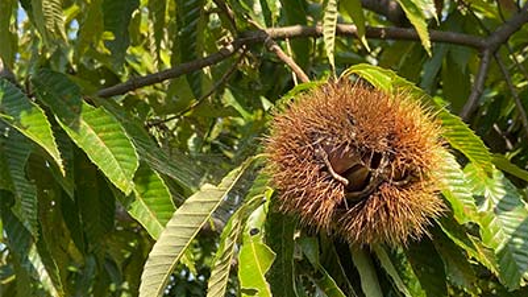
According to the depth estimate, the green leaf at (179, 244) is 638 mm from the camera.
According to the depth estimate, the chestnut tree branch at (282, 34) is 861 mm from the camera.
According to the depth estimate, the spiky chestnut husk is 662 mm from the camera.
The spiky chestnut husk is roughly 90 mm across.
